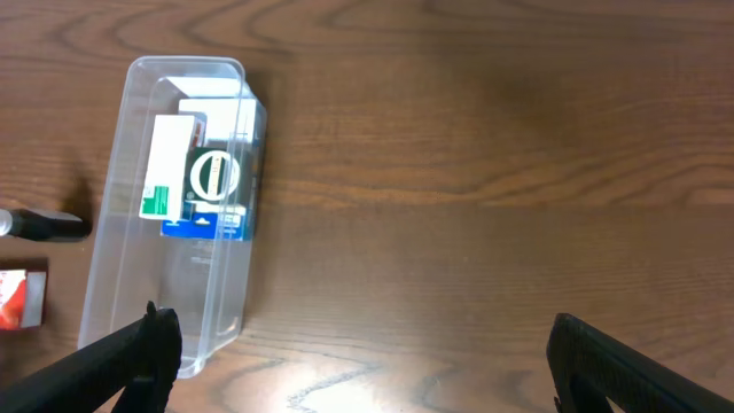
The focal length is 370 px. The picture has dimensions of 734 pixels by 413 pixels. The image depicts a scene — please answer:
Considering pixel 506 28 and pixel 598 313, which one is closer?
pixel 598 313

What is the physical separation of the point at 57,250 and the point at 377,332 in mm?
427

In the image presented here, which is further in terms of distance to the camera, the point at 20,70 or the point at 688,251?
the point at 20,70

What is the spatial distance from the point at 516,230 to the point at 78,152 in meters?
0.571

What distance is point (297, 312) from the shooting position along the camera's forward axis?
0.434 meters

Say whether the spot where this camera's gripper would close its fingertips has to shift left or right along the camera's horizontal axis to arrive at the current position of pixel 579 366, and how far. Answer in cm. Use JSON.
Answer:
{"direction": "right", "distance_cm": 4.7}

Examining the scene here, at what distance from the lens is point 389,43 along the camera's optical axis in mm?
467

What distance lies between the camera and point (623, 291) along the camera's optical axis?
39.5cm

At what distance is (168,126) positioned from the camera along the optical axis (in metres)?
0.423

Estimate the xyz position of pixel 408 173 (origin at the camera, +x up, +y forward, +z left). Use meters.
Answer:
(0.037, 0.441, -0.054)

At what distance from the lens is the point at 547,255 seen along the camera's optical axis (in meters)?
0.410

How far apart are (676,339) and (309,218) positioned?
414 mm

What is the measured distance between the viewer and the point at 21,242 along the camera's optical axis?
0.488 meters

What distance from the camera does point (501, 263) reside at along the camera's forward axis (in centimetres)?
41.4

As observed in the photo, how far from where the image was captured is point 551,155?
425mm

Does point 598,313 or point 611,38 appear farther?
point 611,38

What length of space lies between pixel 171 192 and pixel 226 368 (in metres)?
0.214

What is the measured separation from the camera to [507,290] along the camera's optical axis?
0.410m

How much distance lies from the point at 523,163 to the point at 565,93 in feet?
0.322

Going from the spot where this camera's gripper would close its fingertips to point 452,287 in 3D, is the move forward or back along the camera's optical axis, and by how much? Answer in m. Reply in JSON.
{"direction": "forward", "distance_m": 0.322}

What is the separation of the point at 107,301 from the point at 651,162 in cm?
60.8

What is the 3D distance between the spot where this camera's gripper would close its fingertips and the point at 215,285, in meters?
0.317

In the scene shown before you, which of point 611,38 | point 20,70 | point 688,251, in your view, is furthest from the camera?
point 20,70

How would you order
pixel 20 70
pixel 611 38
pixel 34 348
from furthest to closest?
pixel 20 70, pixel 34 348, pixel 611 38

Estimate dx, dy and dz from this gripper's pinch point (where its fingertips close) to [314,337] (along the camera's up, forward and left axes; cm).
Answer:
(-11.8, 33.3, 5.6)

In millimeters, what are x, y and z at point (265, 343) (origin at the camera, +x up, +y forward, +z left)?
(-162, 433, 114)

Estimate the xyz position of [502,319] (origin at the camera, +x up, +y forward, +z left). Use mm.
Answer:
(-126, 406, -153)
